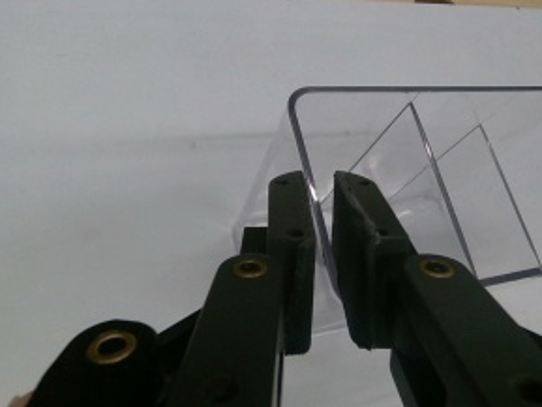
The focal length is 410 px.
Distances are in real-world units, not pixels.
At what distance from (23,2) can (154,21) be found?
0.222 ft

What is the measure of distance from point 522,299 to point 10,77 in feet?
0.969

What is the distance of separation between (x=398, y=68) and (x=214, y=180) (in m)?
0.152

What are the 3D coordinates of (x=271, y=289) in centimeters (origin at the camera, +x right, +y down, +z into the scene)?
(0.0, 1.5, 6.9)

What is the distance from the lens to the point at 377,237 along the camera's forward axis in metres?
0.081

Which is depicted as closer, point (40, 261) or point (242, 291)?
point (242, 291)

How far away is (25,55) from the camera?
213 mm

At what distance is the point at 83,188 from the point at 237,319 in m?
0.155

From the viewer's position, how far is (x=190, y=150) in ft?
0.697

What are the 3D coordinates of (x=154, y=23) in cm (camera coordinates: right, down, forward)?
(-6.7, -10.5, 24.1)

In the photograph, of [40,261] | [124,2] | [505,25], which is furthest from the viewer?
[505,25]

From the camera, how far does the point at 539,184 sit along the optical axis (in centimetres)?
26.0

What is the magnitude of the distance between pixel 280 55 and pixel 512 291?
196 mm

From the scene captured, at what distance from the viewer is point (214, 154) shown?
0.215 meters

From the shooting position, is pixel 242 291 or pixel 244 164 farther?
pixel 244 164

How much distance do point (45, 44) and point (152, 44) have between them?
54mm

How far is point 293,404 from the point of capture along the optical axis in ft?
0.575

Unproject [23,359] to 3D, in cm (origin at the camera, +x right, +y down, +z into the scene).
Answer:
(-9.5, 6.0, 16.1)

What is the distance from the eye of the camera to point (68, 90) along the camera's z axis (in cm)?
21.1

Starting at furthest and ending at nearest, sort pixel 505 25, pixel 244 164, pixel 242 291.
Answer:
pixel 505 25 > pixel 244 164 > pixel 242 291

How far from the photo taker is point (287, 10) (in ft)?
0.882

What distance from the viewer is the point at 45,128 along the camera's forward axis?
0.200 metres

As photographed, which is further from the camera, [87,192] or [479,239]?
[479,239]
